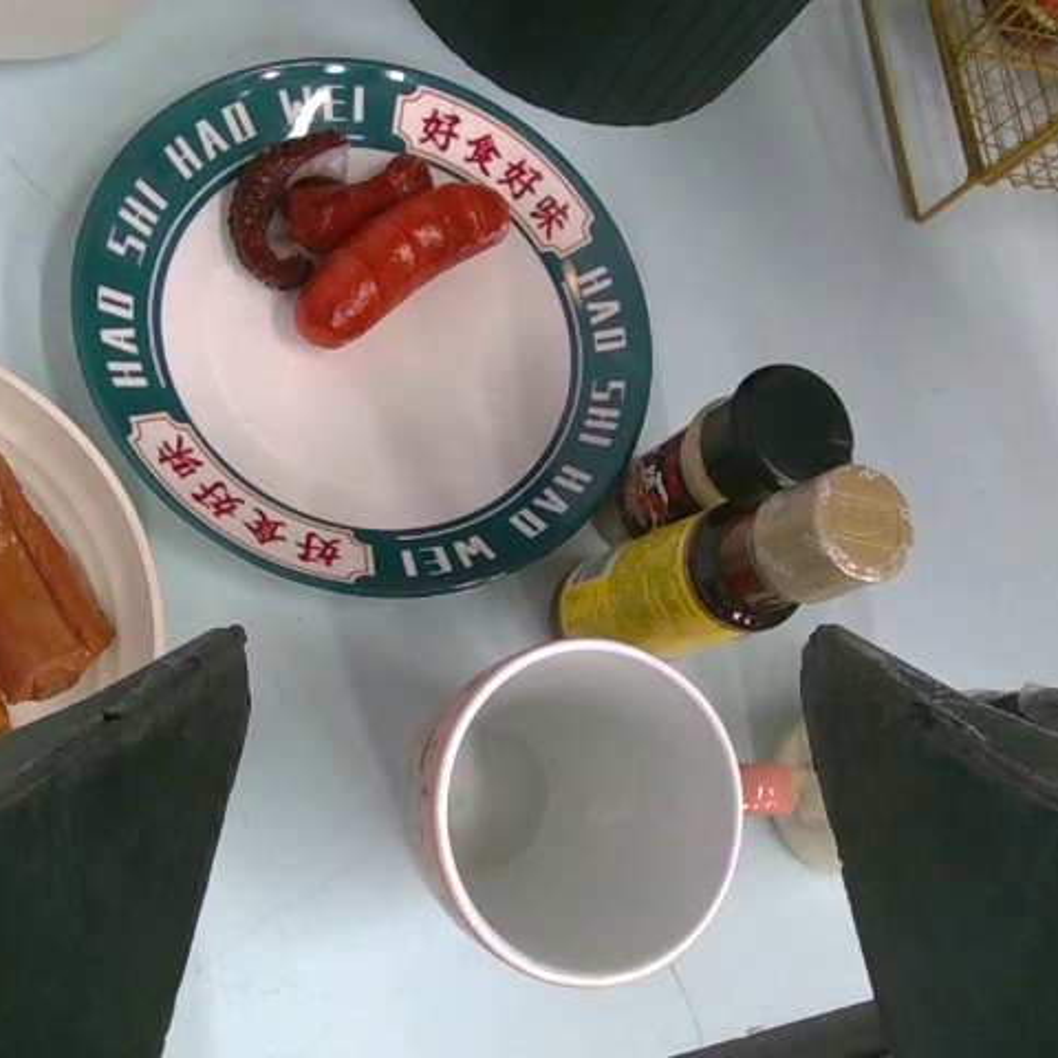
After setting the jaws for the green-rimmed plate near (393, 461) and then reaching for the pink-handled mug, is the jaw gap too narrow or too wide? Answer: too wide
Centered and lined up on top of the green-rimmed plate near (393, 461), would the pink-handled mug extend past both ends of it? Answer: no
